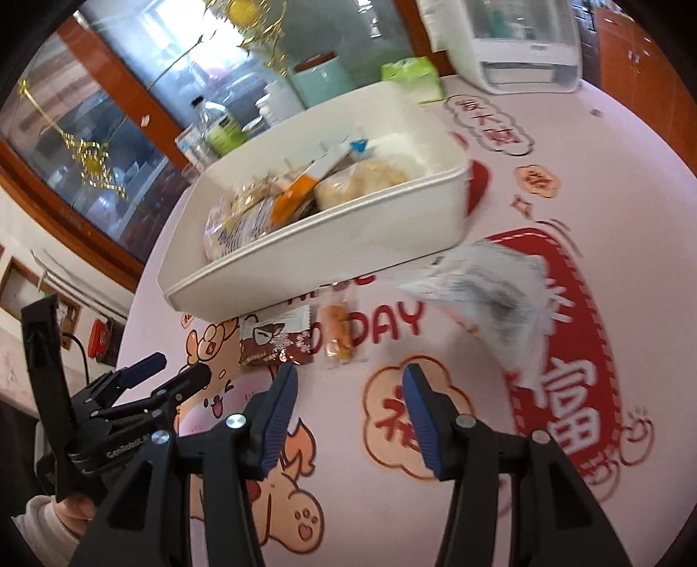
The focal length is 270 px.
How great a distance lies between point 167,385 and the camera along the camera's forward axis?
0.145 m

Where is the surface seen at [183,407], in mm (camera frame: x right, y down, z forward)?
(-201, 129, 258)

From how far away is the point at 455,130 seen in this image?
296mm

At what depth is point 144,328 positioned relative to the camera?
379mm

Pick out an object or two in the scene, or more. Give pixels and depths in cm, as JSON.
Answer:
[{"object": "brown packet", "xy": [275, 338], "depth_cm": 22.9}, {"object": "orange snack", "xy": [338, 334], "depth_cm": 21.4}, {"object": "silver-white bag", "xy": [492, 301], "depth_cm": 12.9}]

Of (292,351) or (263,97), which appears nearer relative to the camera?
(292,351)

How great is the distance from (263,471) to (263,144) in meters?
0.393

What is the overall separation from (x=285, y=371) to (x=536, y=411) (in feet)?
0.539

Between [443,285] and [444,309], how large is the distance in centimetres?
5.8

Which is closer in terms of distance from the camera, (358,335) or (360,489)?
(360,489)

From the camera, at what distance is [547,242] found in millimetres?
184

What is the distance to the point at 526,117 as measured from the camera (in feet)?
0.861

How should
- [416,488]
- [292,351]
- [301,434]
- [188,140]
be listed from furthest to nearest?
[188,140] > [292,351] > [301,434] > [416,488]

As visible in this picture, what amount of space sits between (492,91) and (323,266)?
44.0 centimetres

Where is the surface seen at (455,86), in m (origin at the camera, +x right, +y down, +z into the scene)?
(0.209, -0.421, 0.367)

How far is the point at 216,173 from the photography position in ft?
1.145

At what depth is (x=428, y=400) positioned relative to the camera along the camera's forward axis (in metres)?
0.090

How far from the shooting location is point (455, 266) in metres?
0.145
